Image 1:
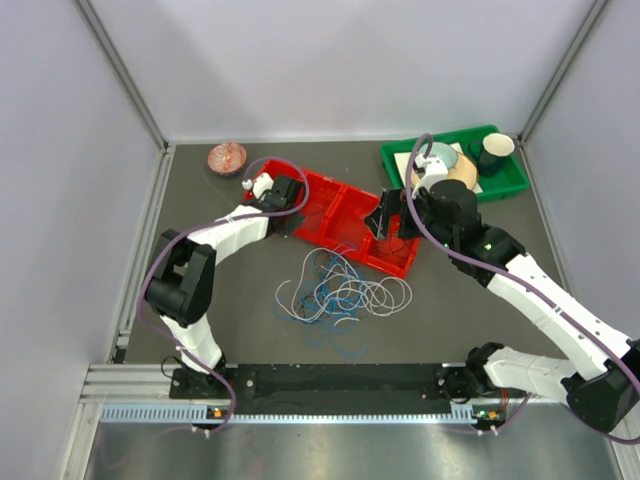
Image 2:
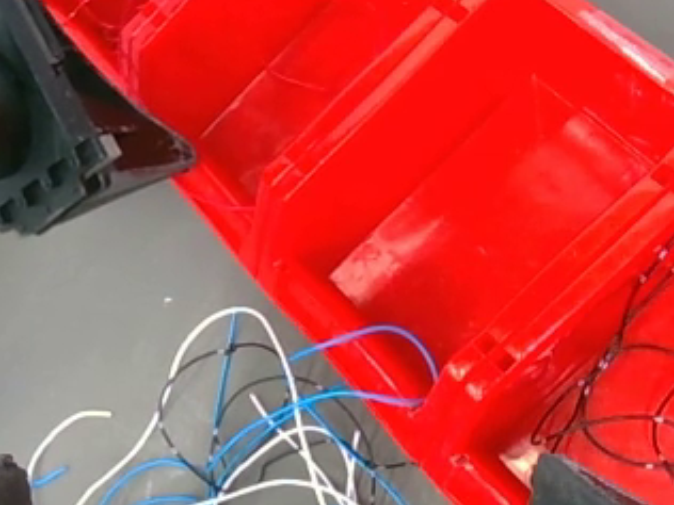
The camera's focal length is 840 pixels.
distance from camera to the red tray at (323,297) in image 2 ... 39 centimetres
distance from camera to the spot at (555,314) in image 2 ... 31 centimetres
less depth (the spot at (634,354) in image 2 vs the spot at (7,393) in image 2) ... The spot at (634,354) in image 2
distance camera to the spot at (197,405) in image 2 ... 43 centimetres
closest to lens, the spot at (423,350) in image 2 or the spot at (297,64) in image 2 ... The spot at (423,350) in image 2
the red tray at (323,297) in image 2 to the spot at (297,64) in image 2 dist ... 16 centimetres
